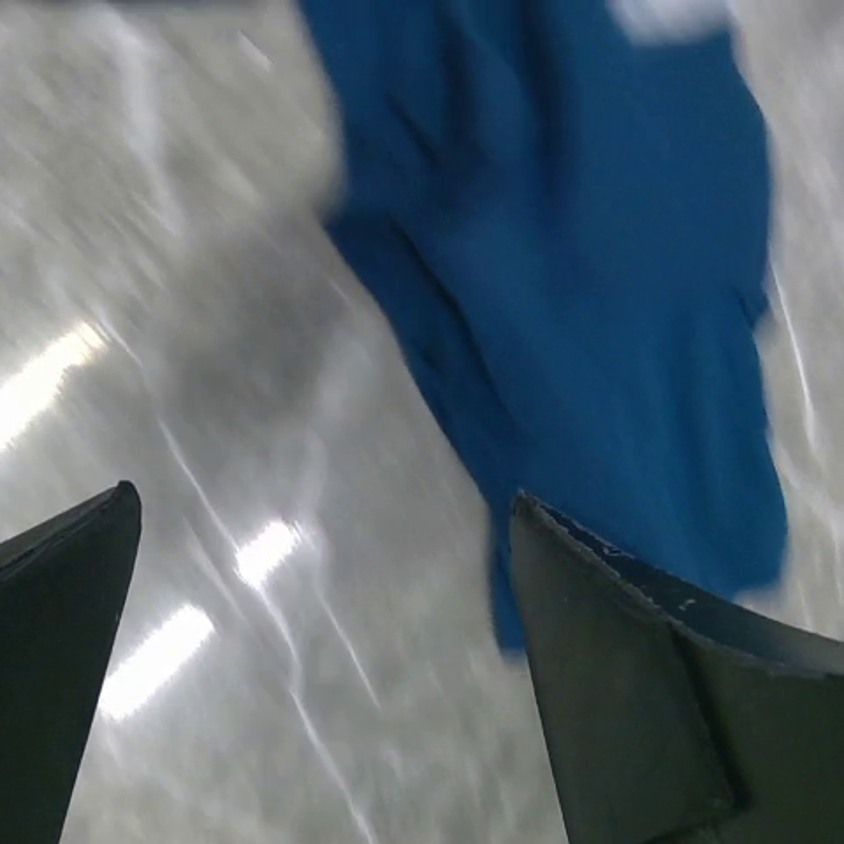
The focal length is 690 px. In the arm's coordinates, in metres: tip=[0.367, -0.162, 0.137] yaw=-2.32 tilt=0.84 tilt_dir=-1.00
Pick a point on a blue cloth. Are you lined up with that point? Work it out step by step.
Blue cloth: at (552, 218)
Where the gripper would land, going straight down: (253, 449)
Offset right in the picture: about 0.110 m
Offset up in the picture: about 0.089 m
Picture right, in the arm's axes = (cos(yaw), sin(yaw)) = (cos(-2.32), sin(-2.32)) = (-0.681, -0.732)
Picture up, in the arm's axes = (-sin(yaw), cos(yaw)) = (0.732, -0.681)
Move = offset right * picture right + offset up * picture up = 0.110 * (-0.681, -0.732) + 0.089 * (0.732, -0.681) = (-0.010, -0.141) m
Target = tip + move = (0.367, -0.162) + (-0.010, -0.141) = (0.357, -0.303) m
Distance to move = sqrt((-0.010)^2 + (-0.141)^2) = 0.141 m
Lined up (within 0.02 m)? 0.141 >= 0.02, so no
